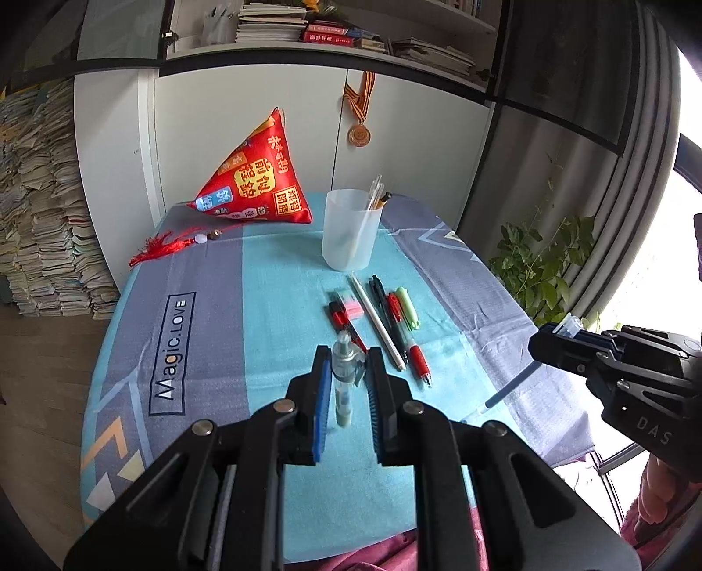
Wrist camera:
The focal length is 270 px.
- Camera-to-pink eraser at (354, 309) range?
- 30.8cm, roughly.
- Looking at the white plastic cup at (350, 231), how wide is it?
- Looks like 7.1cm.
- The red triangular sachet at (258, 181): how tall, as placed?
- It's 15.6cm tall.
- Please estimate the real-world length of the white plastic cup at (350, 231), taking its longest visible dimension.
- Roughly 11.7cm at its longest.
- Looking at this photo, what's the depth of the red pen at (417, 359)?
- 26.6cm.
